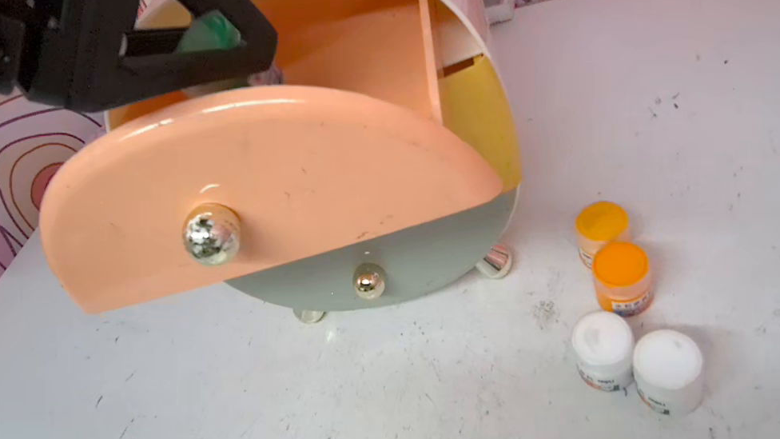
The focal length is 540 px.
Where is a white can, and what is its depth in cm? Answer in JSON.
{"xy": [601, 337], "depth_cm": 30.6}
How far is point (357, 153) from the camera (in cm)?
19.5
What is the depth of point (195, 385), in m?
0.462
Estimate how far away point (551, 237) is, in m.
0.402
